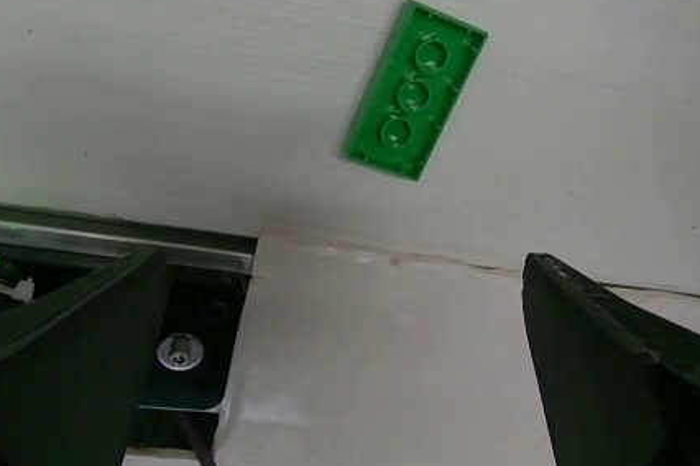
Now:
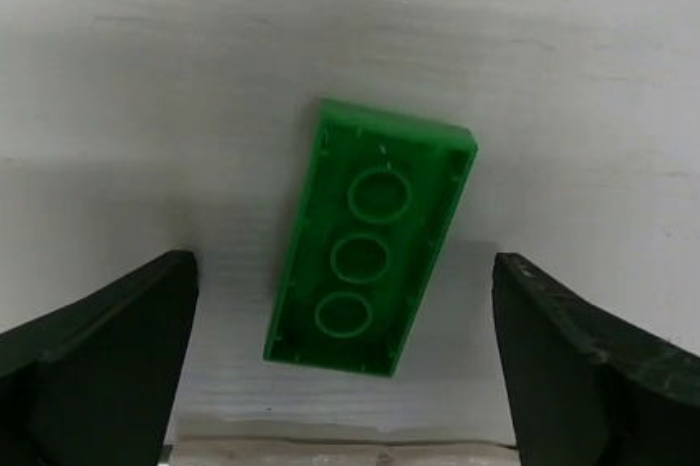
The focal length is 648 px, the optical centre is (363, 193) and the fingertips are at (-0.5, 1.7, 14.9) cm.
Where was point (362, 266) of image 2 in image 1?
[414, 101]
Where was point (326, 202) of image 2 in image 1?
[403, 55]
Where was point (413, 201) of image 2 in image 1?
[449, 62]
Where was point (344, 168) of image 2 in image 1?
[417, 36]
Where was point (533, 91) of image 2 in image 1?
[514, 15]
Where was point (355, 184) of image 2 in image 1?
[421, 47]
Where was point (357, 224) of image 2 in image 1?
[417, 72]
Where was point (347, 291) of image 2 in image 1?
[403, 116]
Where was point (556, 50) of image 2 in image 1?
out of view
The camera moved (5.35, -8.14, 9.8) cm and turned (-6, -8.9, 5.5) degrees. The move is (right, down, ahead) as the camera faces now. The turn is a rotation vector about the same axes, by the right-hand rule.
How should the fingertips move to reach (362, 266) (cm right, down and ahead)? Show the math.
Match in image 1: (414, 101)
Lens distortion: small
Corrected for the turn = (414, 101) rotated by (6, 8.9, -5.5) degrees = (507, 18)
Parallax in y = 18 - 266 = -248 px
Pixels from centre = 18 - 193 = -175 px
Depth = (focal length * move down - pixels from centre * move ahead) / parallax = (648 * (-8.14) - (-175) * 9.8) / (-248) = (-5274.72 - (-1715)) / (-248) = -3559.72 / (-248) = 14.4 cm
Right of the camera = (x - centre x) * depth / focal length = (362 - 363) * 14.4 / 648 = 0.0 cm
Down from the camera = (y - centre y) * depth / focal length = (266 - 193) * 14.4 / 648 = 1.6 cm
From the fingertips = (right, down, depth) - fingertips = (0.0, 1.6, 14.4) - (-0.5, 1.7, 14.9) = (0.5, -0.1, -0.5) cm
Would the fingertips close on that exact spot? yes
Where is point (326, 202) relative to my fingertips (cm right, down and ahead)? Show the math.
Match in image 1: (403, 55)
Lens distortion: small
Corrected for the turn = (403, 55) rotated by (6, 8.9, -5.5) degrees = (491, -30)
Parallax in y = -30 - 202 = -232 px
Pixels from centre = -30 - 193 = -223 px
Depth = (focal length * move down - pixels from centre * move ahead) / parallax = (648 * (-8.14) - (-223) * 9.8) / (-232) = (-5274.72 - (-2185.4)) / (-232) = -3089.32 / (-232) = 13.3 cm
Right of the camera = (x - centre x) * depth / focal length = (326 - 363) * 13.3 / 648 = -0.8 cm
Down from the camera = (y - centre y) * depth / focal length = (202 - 193) * 13.3 / 648 = 0.2 cm
From the fingertips = (right, down, depth) - fingertips = (-0.8, 0.2, 13.3) - (-0.5, 1.7, 14.9) = (-0.3, -1.5, -1.6) cm
Would the fingertips close on that exact spot? no
